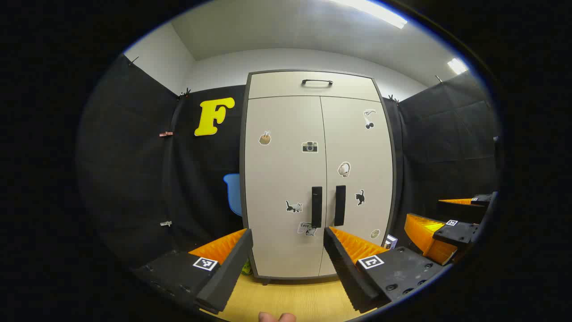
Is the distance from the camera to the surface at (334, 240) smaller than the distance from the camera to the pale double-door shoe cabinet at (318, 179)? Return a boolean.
True
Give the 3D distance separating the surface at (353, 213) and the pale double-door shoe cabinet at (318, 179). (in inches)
7 in.
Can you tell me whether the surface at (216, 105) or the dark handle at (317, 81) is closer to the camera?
The dark handle at (317, 81).
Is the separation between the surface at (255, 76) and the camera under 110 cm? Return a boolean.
True
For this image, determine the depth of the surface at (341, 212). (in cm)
38 cm.
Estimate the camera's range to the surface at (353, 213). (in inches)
16 in.
